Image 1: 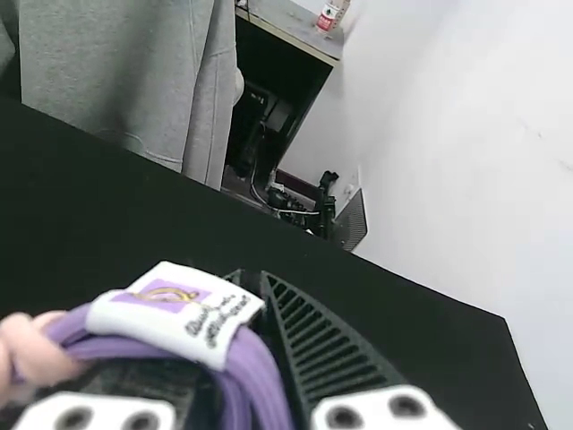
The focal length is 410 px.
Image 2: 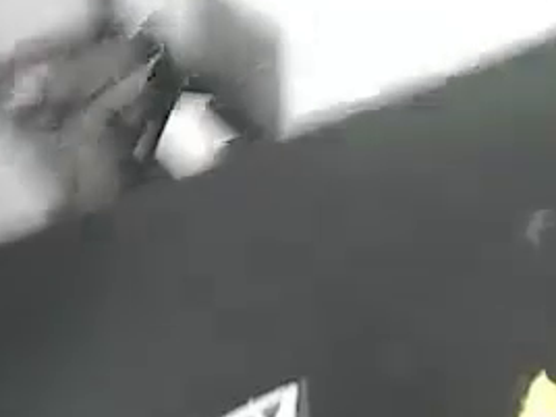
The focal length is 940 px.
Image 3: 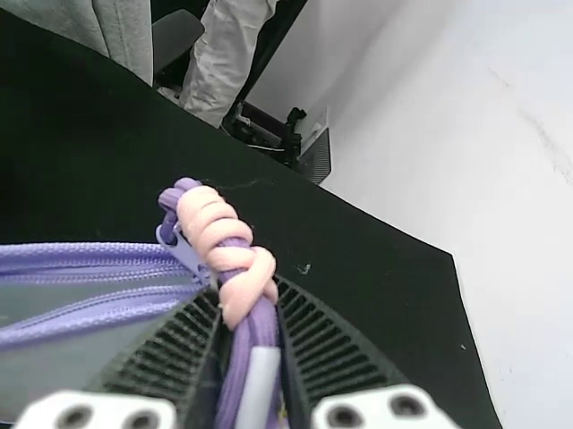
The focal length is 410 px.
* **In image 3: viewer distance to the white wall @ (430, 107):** 106.0 cm
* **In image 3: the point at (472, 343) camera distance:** 59.2 cm
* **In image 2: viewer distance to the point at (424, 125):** 59.4 cm
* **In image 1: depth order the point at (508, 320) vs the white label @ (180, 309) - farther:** The point at (508, 320)
